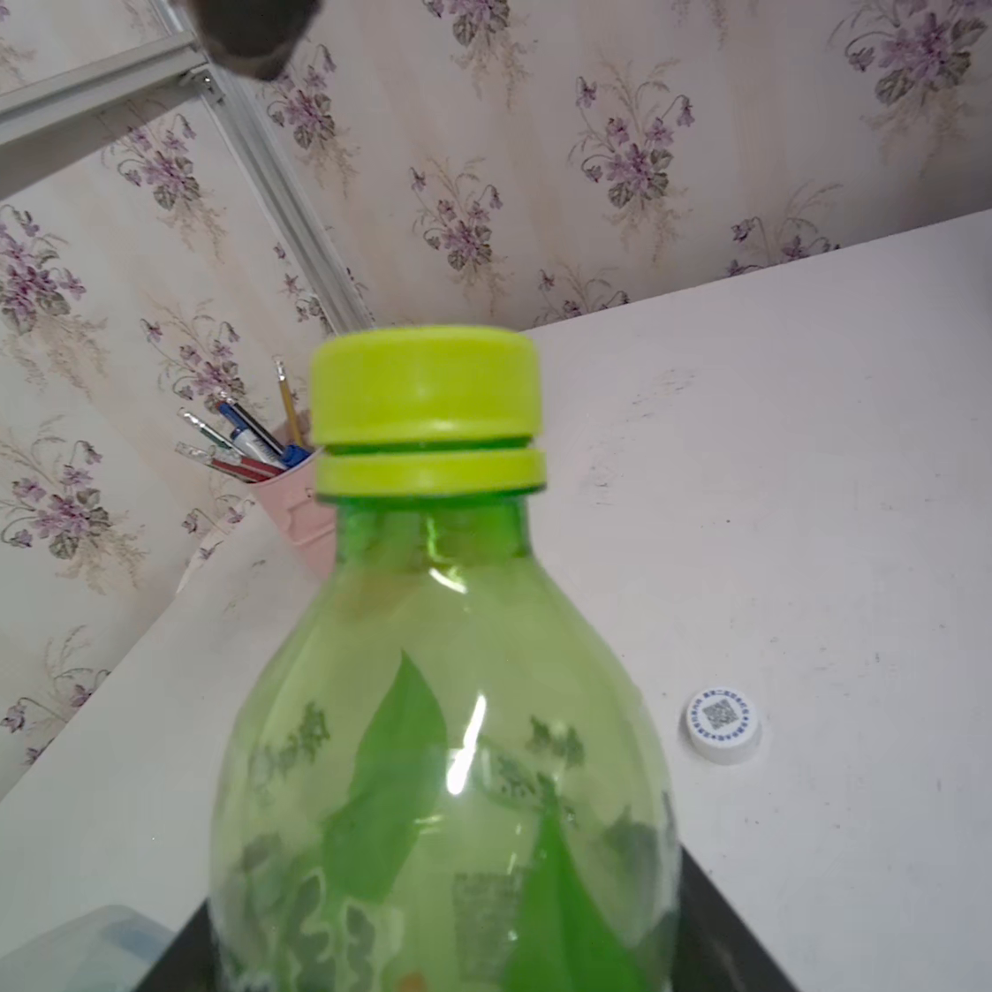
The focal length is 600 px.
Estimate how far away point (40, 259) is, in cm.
56.0
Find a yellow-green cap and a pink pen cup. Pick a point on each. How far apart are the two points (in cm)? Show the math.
Yellow-green cap: at (414, 391), depth ~ 6.8 cm
Pink pen cup: at (284, 495), depth ~ 40.0 cm
Difference across the image ~ 11.6 cm
Depth difference = 40.0 - 6.8 = 33.2 cm
Distance = sqrt(difference across the image**2 + depth difference**2) = sqrt(11.6**2 + 33.2**2) = 35.2 cm
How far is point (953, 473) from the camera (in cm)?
31.1
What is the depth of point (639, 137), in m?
0.59
